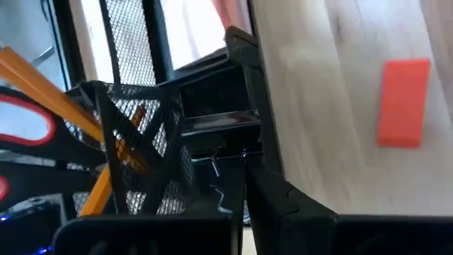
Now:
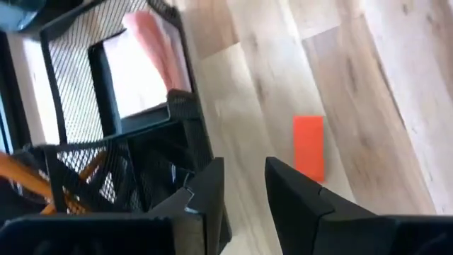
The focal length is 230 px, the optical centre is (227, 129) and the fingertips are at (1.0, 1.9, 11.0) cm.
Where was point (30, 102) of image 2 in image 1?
[87, 57]
